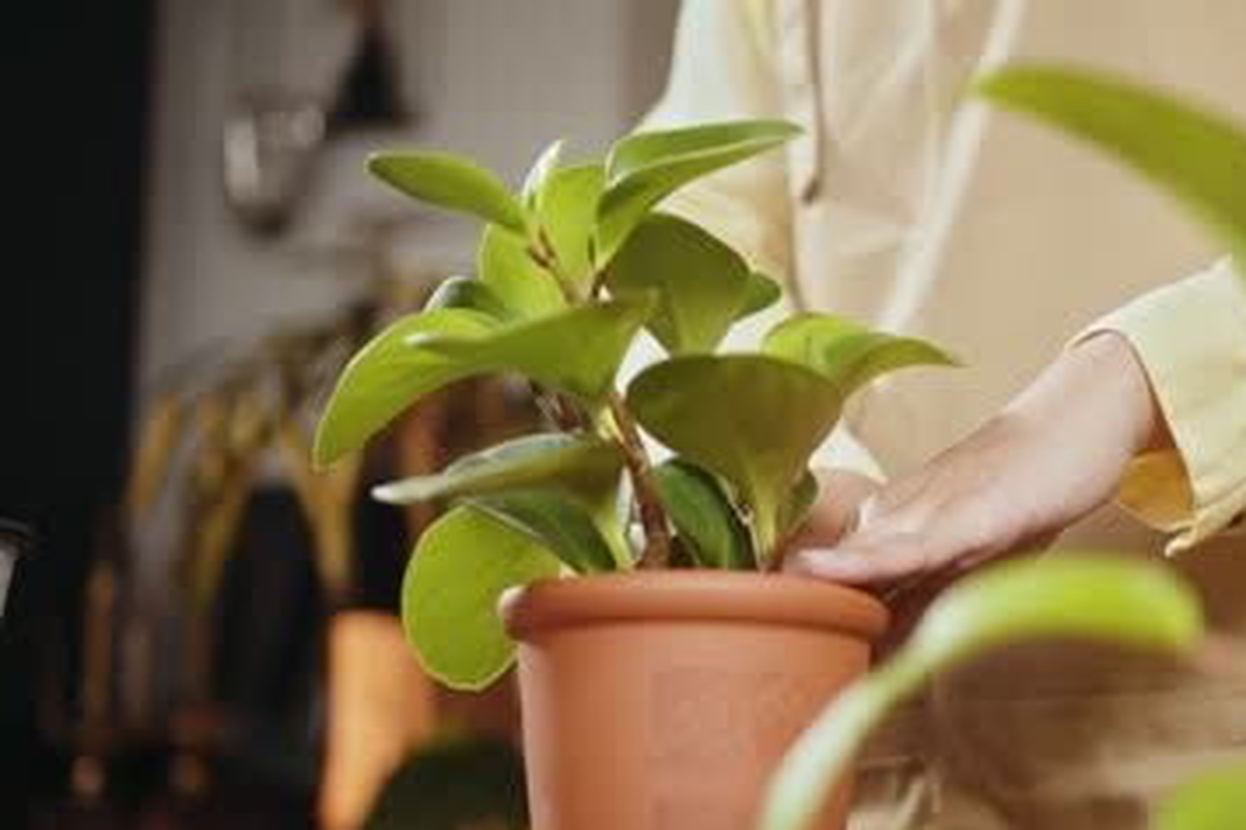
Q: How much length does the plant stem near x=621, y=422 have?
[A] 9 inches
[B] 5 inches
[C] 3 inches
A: [B]
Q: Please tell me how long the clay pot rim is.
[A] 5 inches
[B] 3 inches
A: [A]
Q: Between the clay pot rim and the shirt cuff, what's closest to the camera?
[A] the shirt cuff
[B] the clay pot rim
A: [B]
